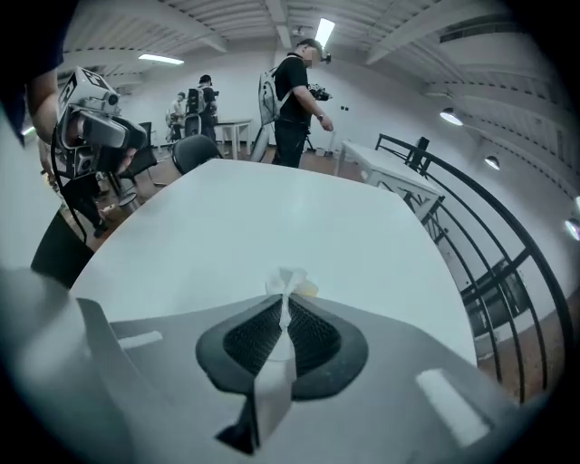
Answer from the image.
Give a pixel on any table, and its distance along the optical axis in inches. (273,226), 8 inches
